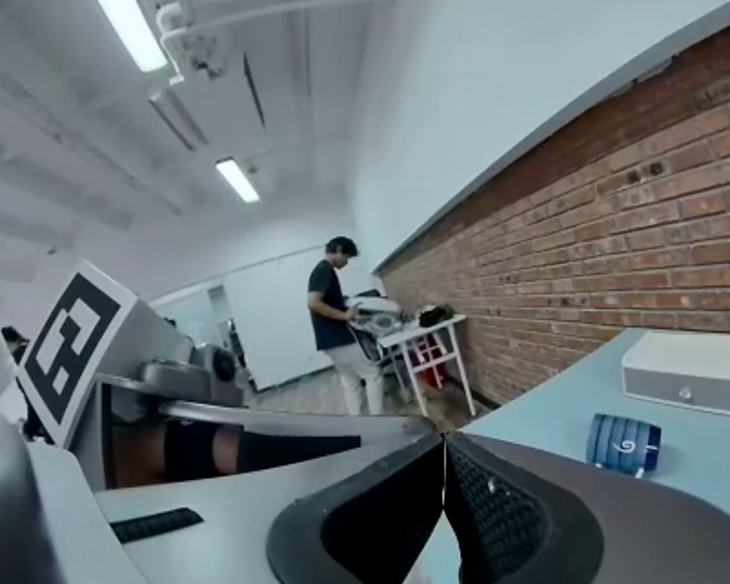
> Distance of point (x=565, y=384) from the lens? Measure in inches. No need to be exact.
19 in.
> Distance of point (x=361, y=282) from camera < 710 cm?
Yes.
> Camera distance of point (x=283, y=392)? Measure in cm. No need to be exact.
414 cm.
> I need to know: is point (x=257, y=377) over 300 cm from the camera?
Yes.
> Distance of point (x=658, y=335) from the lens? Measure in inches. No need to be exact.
13 in.
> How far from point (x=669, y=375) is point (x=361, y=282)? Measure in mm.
4116 mm.
